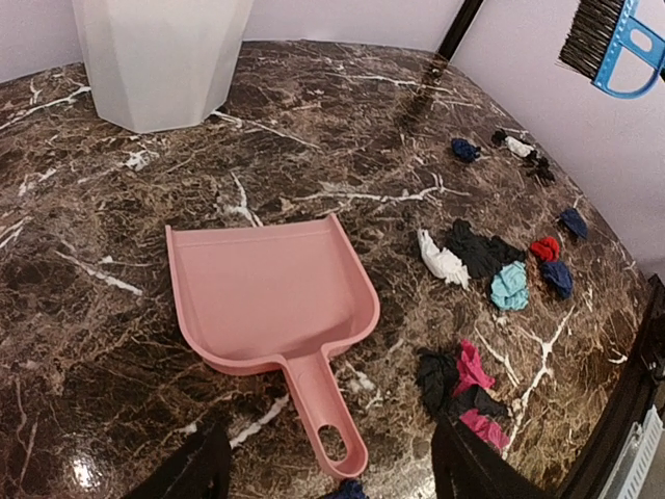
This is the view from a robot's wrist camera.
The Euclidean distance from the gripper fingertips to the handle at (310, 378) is 4.6 inches.
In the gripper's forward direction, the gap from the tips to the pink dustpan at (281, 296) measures 6.5 inches.
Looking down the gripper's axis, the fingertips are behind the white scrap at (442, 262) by 8.4 inches.
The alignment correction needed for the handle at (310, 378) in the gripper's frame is 0.4 inches left and 2.6 inches down.
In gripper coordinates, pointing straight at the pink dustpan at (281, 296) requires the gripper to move down.
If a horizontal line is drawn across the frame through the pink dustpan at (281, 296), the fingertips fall below it.
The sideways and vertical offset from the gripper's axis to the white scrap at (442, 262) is 4.0 inches right and 1.8 inches down.
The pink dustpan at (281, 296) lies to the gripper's left.
